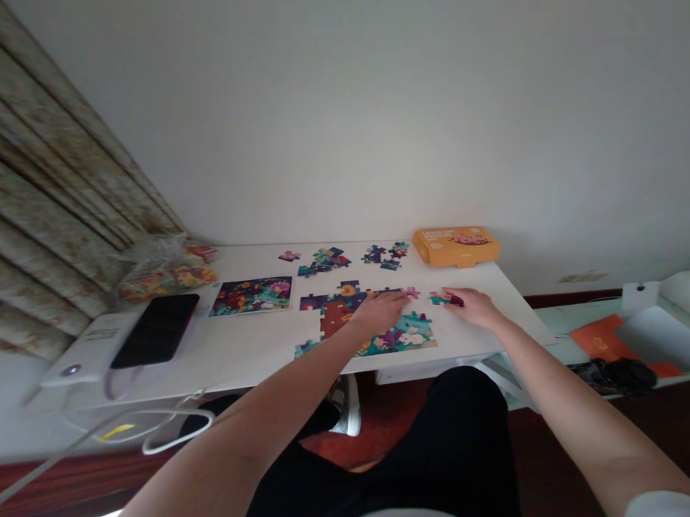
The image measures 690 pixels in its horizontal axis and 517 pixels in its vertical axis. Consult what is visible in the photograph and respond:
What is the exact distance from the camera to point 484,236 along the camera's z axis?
2.049ft

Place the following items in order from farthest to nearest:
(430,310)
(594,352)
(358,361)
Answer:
(594,352) → (430,310) → (358,361)

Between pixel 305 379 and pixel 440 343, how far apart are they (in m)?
0.27

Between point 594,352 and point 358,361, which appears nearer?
point 358,361

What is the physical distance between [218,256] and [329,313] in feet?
1.22

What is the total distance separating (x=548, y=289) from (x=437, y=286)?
0.94m

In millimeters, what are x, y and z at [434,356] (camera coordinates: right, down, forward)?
(175, 255, 430)

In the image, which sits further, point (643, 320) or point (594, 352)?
point (594, 352)

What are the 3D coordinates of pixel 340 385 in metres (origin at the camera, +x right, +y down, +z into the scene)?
(-0.011, 0.674, 0.950)

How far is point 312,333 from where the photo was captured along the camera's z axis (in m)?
0.49

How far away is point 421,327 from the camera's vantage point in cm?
47.2

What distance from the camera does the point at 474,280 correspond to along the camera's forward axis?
55.5 centimetres

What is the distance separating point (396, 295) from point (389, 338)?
4.58 inches

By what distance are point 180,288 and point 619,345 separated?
3.807 ft

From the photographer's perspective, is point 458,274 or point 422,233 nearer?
point 458,274

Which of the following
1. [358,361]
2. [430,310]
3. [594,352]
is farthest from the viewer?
[594,352]

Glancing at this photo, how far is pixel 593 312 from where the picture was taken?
75.1cm

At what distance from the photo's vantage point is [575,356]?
57.2 centimetres

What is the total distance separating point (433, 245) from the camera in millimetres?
604

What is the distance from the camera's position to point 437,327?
18.42 inches

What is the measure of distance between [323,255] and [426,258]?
0.937 feet

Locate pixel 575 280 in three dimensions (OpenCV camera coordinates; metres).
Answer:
(1.211, 0.156, 1.008)

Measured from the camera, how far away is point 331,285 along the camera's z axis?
0.59 metres
